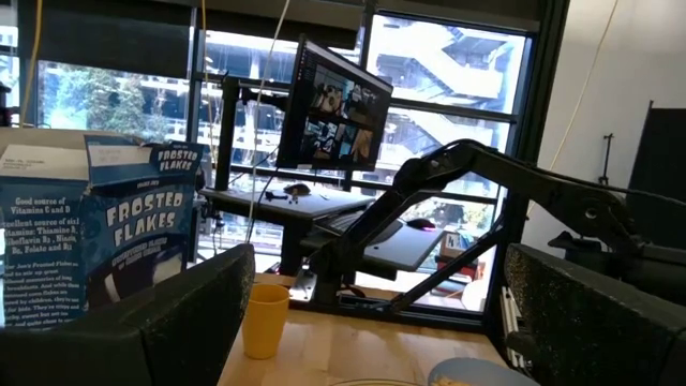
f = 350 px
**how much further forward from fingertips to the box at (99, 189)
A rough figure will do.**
8 in.

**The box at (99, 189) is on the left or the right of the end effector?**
Left.

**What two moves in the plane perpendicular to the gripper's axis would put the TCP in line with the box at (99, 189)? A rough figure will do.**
9 in to the left, 2 in down.

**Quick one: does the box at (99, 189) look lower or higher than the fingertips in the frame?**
Higher.

